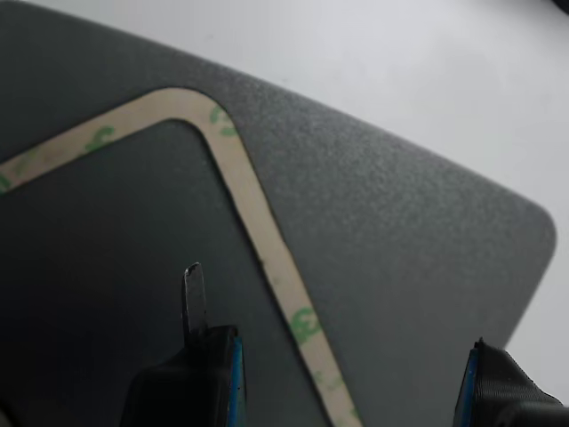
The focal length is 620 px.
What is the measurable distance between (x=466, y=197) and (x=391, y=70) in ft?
0.184

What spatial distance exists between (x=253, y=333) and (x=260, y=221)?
4.5 cm

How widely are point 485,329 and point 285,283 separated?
88 millimetres

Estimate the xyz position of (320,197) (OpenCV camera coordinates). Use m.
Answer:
(0.009, -0.011, 0.222)

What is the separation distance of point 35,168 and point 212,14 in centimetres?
8.6

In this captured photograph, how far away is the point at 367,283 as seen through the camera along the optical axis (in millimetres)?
233

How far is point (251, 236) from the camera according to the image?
0.730 ft

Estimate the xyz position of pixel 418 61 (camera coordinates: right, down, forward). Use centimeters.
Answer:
(4.4, -5.9, 20.9)

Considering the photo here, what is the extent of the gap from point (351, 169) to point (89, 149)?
3.74 inches

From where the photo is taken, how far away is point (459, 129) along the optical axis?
0.713 feet

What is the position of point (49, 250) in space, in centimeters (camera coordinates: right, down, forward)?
(-9.5, 0.9, 22.0)

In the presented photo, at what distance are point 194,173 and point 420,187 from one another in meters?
0.083

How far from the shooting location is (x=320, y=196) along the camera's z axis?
0.729 ft

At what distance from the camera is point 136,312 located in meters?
0.231

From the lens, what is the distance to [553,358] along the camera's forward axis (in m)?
0.252

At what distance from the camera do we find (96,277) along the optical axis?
0.739 ft

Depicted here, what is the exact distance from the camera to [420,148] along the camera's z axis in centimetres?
21.9

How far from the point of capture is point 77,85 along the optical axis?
203 millimetres
